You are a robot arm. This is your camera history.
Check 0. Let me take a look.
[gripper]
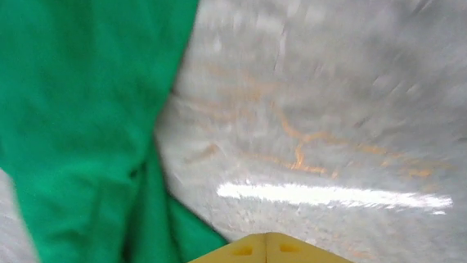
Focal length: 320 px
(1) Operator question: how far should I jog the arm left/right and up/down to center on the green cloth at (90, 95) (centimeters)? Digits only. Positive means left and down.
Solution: 9.5, -1.4
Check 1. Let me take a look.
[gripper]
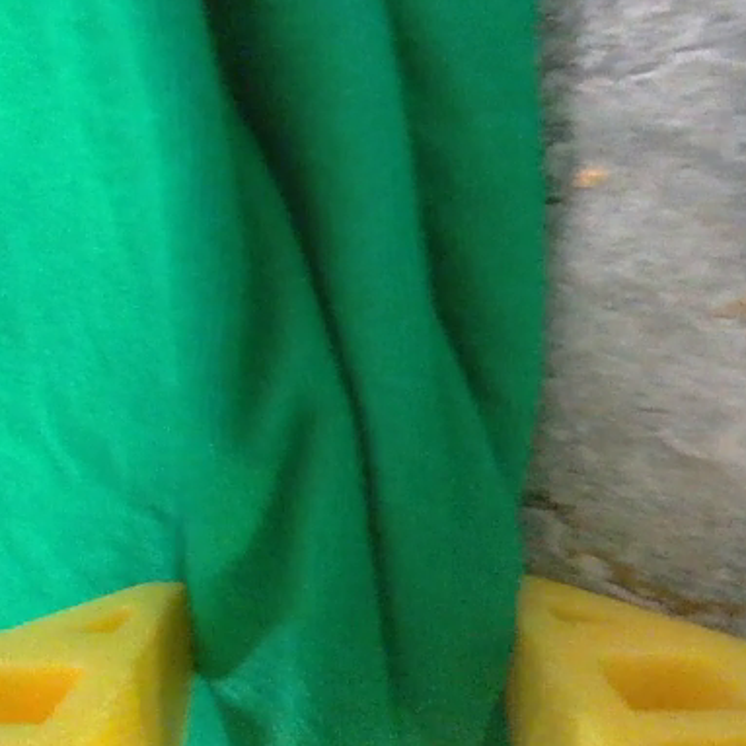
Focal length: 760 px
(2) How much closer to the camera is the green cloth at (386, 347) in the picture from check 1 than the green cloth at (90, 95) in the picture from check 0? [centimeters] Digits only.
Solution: 9.9
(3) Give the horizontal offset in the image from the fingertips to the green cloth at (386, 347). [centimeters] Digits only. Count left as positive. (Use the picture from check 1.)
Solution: -0.5
